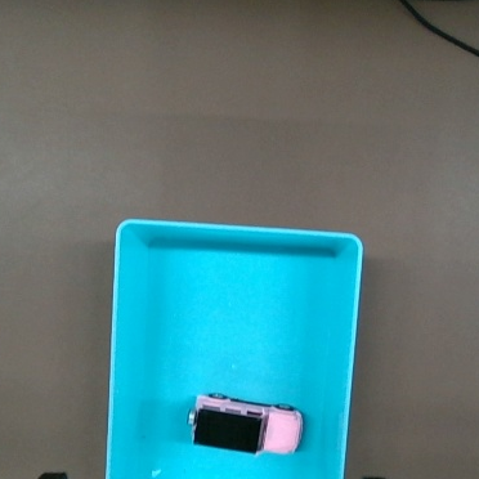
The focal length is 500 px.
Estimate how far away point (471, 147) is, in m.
0.560
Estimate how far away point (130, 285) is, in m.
0.523
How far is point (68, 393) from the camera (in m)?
0.587
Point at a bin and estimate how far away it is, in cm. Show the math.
Pixel: (237, 231)
Edges: (109, 375), (351, 392)
Apparent span = √((351 − 109)² + (392 − 375)²) = 243 px
Actual span ≈ 23.5 cm
Distance from the camera = focal length × actual span ÷ apparent span = 500 × 23.5 ÷ 243 = 48.4 cm
